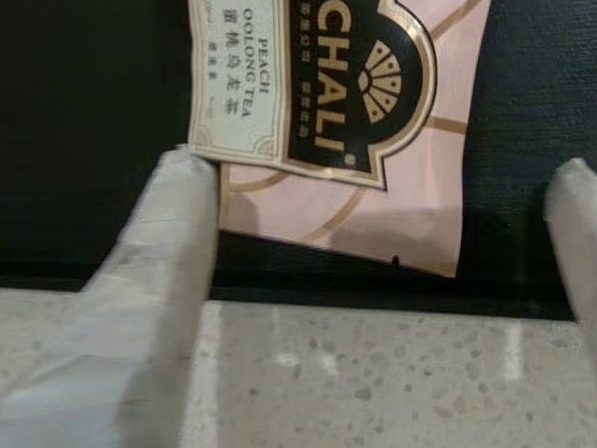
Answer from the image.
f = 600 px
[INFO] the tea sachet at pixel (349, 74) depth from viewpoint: 6in
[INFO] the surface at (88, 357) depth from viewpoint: 3in
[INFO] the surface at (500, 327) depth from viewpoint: 6in
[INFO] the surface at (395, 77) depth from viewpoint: 5in
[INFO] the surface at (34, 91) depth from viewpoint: 8in
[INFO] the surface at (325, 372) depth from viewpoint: 7in
